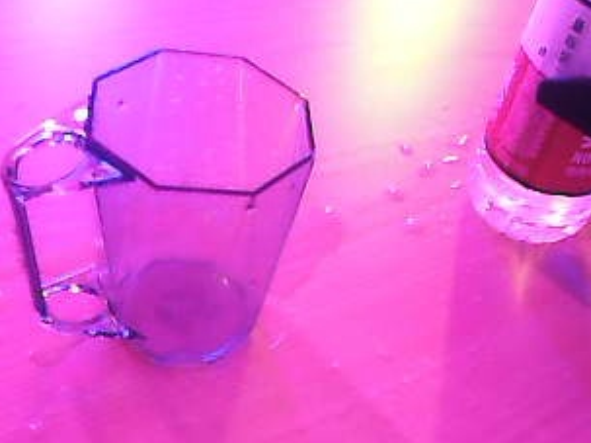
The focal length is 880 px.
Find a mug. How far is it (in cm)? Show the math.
Position in the image: (190, 153)
Endpoints: (101, 334), (195, 51)
Size in the image = √((195 − 101)² + (334 − 51)²) = 298 px
True size ≈ 11.6 cm
Distance = focal length × true size / size in the image = 880 × 11.6 / 298 = 34.3 cm
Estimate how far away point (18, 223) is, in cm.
29.6
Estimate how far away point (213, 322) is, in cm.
34.9
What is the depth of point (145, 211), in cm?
29.6
